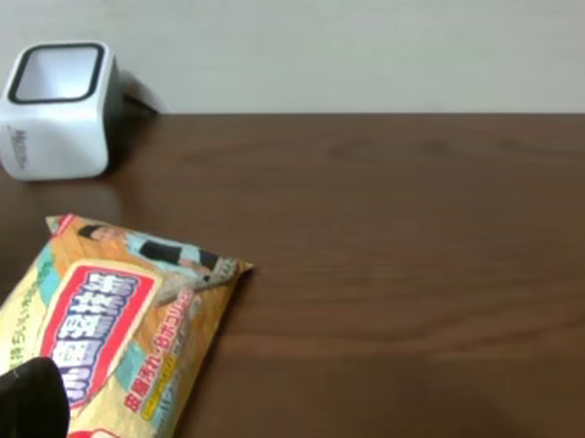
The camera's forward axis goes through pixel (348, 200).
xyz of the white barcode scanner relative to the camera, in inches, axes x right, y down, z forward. -9.2, -2.8, 18.1
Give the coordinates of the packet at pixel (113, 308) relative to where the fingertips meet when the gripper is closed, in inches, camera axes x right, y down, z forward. -4.4, 0.7, 7.0
